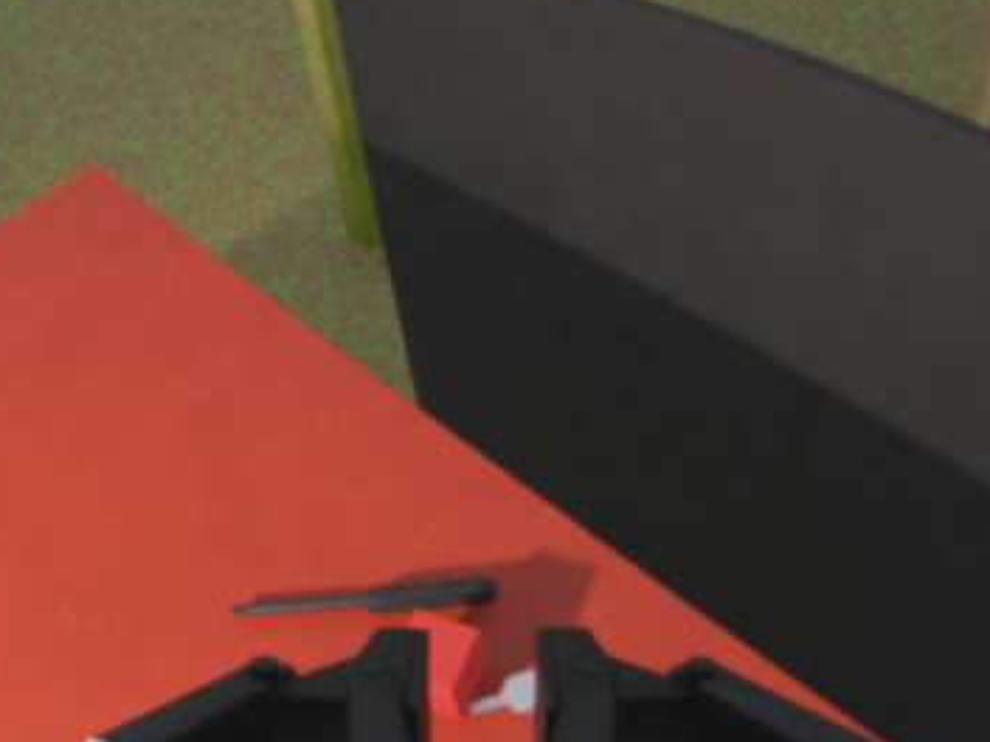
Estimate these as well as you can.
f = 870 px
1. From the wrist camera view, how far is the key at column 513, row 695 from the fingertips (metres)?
approx. 0.33 metres
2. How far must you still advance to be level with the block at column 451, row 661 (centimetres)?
approx. 26 centimetres
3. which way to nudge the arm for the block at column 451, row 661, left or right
left
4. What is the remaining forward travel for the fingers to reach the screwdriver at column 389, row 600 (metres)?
approx. 0.32 metres
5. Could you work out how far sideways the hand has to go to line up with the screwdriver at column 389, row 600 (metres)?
left 0.05 metres
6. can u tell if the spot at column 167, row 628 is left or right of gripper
left
